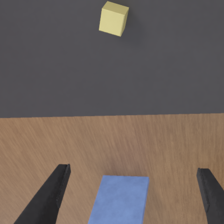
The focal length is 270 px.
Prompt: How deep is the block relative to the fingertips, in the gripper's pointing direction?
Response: 161 mm

